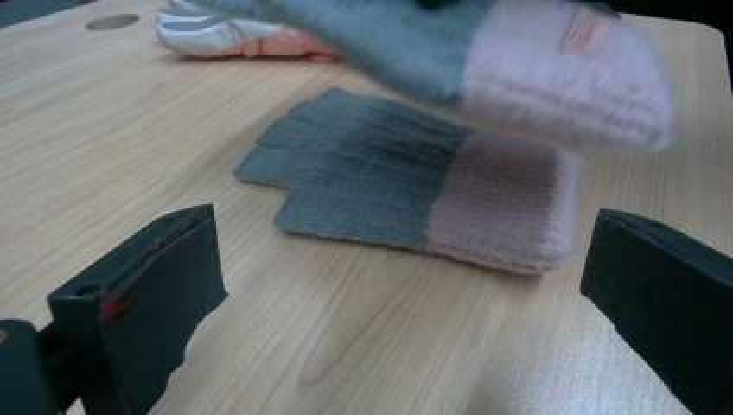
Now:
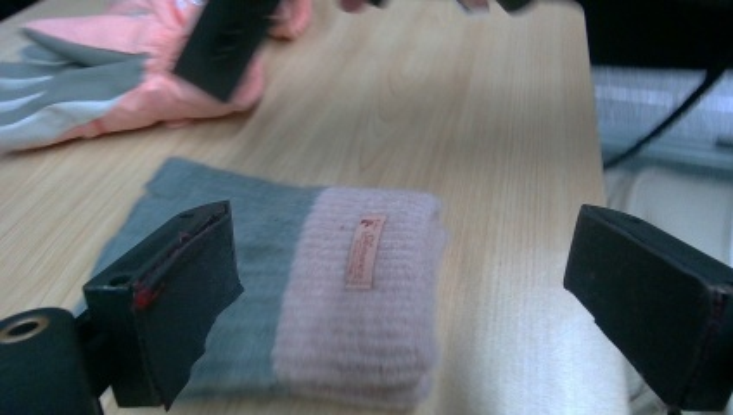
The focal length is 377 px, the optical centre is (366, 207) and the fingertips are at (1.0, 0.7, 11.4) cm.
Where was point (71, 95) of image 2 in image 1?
[247, 16]
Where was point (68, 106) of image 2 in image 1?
[243, 22]
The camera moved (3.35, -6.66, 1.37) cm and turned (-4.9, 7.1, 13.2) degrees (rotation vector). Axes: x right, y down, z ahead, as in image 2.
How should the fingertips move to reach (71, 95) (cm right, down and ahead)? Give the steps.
Same point in image 1: (247, 16)
Lens distortion: small
With the camera's turn undone = (247, 16) rotated by (4.9, -7.1, -13.2) degrees = (137, 3)
Shift in y = 3 - 95 = -92 px
Pixels from centre = 3 - 207 = -204 px
Depth = (focal length · move down - pixels from centre · move ahead) / shift = (377 · (-6.66) - (-204) · 1.37) / (-92) = (-2510.82 - (-279.48)) / (-92) = -2231.34 / (-92) = 24.3 cm
Right of the camera ≈ -19.3 cm
Down from the camera ≈ -7.3 cm
Offset = (right, down, depth) - fingertips = (-19.3, -7.3, 24.3) - (1.0, 0.7, 11.4) = (-20.3, -8.0, 12.9) cm
Would the fingertips close on that exact spot? no
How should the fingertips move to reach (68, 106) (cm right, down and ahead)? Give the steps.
Same point in image 1: (243, 22)
Lens distortion: small
With the camera's turn undone = (243, 22) rotated by (4.9, -7.1, -13.2) degrees = (134, 11)
Shift in y = 11 - 106 = -95 px
Pixels from centre = 11 - 207 = -196 px
Depth = (focal length · move down - pixels from centre · move ahead) / shift = (377 · (-6.66) - (-196) · 1.37) / (-95) = (-2510.82 - (-268.52)) / (-95) = -2242.3 / (-95) = 23.6 cm
Right of the camera ≈ -18.9 cm
Down from the camera ≈ -6.4 cm
Offset = (right, down, depth) - fingertips = (-18.9, -6.4, 23.6) - (1.0, 0.7, 11.4) = (-19.9, -7.1, 12.2) cm
Would the fingertips close on that exact spot? no
